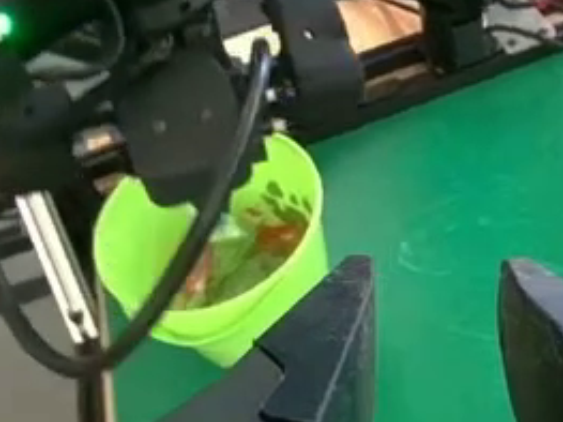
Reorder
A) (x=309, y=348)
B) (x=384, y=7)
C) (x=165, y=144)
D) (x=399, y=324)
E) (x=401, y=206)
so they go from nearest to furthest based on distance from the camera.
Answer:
(x=309, y=348)
(x=165, y=144)
(x=399, y=324)
(x=401, y=206)
(x=384, y=7)

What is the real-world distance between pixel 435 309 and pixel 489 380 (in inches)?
2.53

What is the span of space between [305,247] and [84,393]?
0.732ft

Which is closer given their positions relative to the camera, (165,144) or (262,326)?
(165,144)

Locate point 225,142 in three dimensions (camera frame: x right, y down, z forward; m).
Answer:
(-0.022, -0.029, 0.298)

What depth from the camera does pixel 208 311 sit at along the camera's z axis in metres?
0.404

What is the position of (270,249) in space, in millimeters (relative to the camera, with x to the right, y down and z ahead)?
(-6, 28, 523)

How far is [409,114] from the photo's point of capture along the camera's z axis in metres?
0.610

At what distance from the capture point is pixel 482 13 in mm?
577

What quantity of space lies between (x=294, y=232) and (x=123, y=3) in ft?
0.855

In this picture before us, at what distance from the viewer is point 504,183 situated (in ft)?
1.759

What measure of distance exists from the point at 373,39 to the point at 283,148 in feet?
0.829

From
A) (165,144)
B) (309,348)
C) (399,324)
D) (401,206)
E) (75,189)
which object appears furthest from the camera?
(75,189)

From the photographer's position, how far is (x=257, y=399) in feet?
0.216

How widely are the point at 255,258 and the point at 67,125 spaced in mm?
217

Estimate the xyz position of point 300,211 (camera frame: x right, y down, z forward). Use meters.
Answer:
(0.016, 0.000, 0.513)

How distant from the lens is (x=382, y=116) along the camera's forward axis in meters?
0.616

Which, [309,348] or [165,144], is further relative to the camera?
[165,144]

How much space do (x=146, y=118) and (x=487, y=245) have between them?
296 mm

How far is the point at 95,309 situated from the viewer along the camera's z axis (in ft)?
1.899

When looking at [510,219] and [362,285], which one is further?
[510,219]

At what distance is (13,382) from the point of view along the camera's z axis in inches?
63.89

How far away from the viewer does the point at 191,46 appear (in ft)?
1.039
